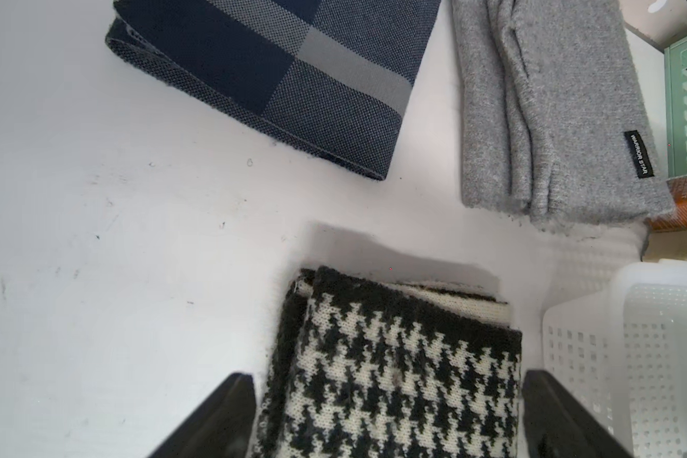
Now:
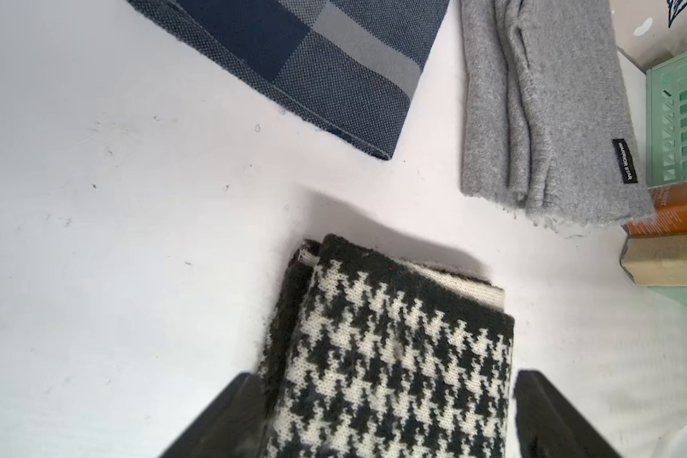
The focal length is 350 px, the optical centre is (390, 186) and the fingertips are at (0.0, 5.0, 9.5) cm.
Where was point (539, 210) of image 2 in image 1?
[544, 217]
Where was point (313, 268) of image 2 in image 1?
[307, 301]
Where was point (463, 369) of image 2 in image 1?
[467, 390]
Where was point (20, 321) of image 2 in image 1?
[37, 370]
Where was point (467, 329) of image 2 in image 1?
[469, 350]
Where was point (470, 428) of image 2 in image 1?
[476, 450]
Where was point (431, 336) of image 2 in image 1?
[432, 359]
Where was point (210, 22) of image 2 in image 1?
[194, 66]
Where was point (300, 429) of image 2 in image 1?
out of view
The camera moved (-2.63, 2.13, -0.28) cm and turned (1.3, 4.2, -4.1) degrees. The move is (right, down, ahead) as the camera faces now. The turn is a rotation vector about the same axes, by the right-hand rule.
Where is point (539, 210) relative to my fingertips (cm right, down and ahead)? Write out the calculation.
Match in image 1: (544, 217)
Lens distortion: small
Corrected for the turn = (544, 217) rotated by (-1.3, -4.2, 4.1) degrees = (512, 234)
Shift in x = 512 − 539 = -27 px
Pixels from centre = 512 − 390 = 122 px
Depth = (focal length × move right − pixels from centre × move ahead) / shift = (350 × (-2.63) − 122 × (-0.28)) / (-27) = (-920.5 − (-34.16)) / (-27) = -886.34 / (-27) = 32.8 cm
Right of the camera ≈ 14.0 cm
Down from the camera ≈ 2.0 cm
Offset = (right, down, depth) − fingertips = (14.0, 2.0, 32.8) − (0.0, 5.0, 9.5) = (14.0, -3.0, 23.3) cm
Is that point where the fingertips would close? no
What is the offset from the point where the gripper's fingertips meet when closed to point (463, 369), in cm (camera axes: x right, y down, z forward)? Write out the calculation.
Match in image 1: (467, 390)
Lens distortion: small
Corrected for the turn = (467, 390) rotated by (-1.3, -4.2, 4.1) degrees = (426, 402)
Shift in x = 426 − 463 = -37 px
Pixels from centre = 426 − 390 = 36 px
Depth = (focal length × move right − pixels from centre × move ahead) / shift = (350 × (-2.63) − 36 × (-0.28)) / (-37) = (-920.5 − (-10.08)) / (-37) = -910.42 / (-37) = 24.6 cm
Right of the camera ≈ 5.2 cm
Down from the camera ≈ 12.0 cm
Offset = (right, down, depth) − fingertips = (5.2, 12.0, 24.6) − (0.0, 5.0, 9.5) = (5.2, 7.0, 15.1) cm
Is that point where the fingertips would close? no
